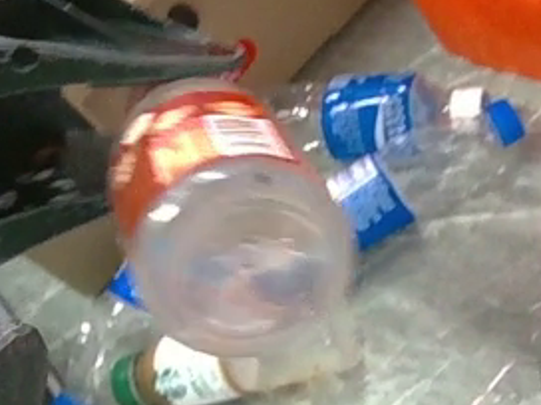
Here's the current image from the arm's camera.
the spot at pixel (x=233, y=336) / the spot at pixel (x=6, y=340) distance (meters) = 0.108
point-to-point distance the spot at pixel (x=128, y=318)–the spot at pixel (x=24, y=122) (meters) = 0.338
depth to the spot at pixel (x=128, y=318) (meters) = 0.623
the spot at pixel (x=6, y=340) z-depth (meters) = 0.136
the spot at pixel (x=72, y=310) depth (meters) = 0.721
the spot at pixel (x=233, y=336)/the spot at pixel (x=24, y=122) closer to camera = spot at pixel (x=233, y=336)
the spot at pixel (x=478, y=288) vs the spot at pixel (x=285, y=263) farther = spot at pixel (x=478, y=288)
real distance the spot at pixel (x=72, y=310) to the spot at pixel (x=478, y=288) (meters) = 0.349
